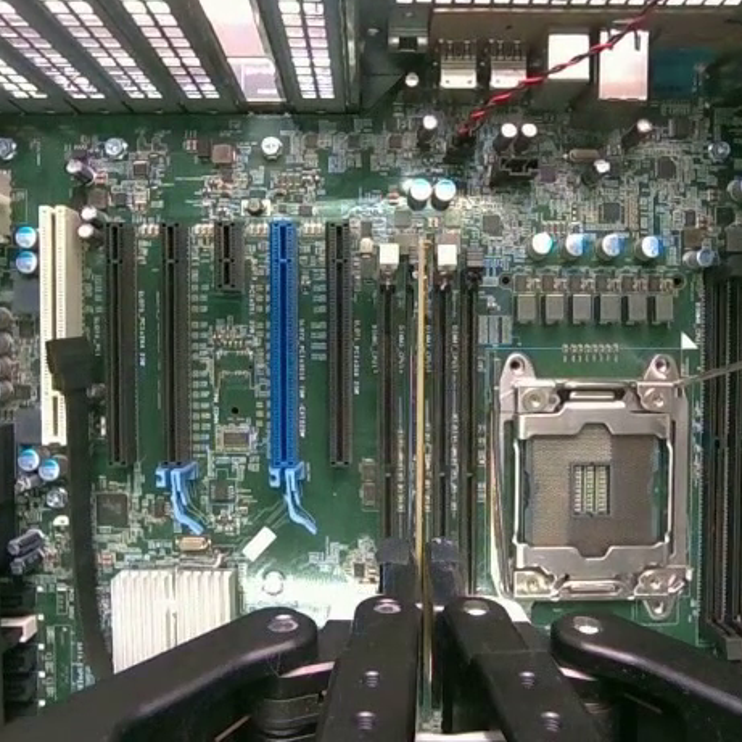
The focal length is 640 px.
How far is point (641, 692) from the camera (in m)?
0.09
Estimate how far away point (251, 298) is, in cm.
23.9
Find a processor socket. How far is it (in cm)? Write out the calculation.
Location: (588, 483)
Edge pixels: (593, 380), (593, 597)
Size in the image = 597 - 380 = 217 px
Real size ~ 8.2 cm
Depth = focal length * real size / size in the image = 640 * 8.2 / 217 = 24.2 cm
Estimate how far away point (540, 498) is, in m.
0.24
